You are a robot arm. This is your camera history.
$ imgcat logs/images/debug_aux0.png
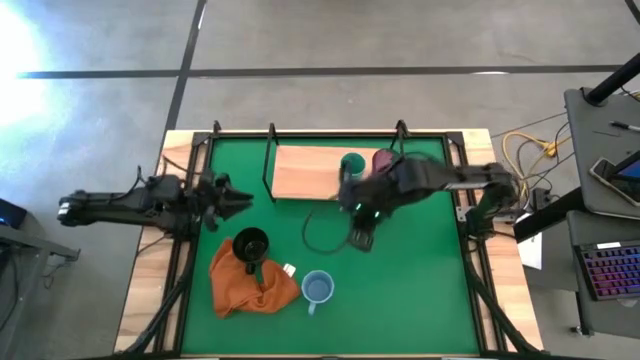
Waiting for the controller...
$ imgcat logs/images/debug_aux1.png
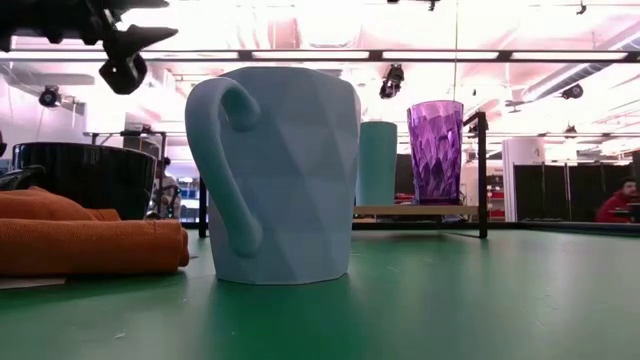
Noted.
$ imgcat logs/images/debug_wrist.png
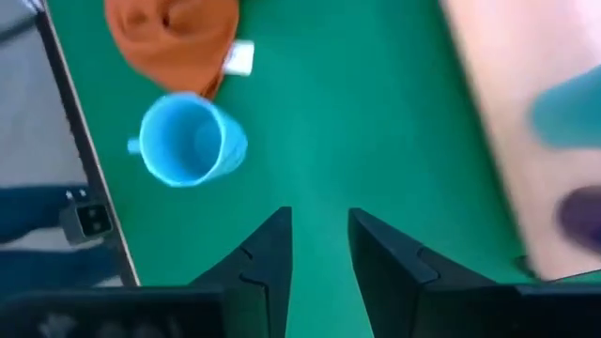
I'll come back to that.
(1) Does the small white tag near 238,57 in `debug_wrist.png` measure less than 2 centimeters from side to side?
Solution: no
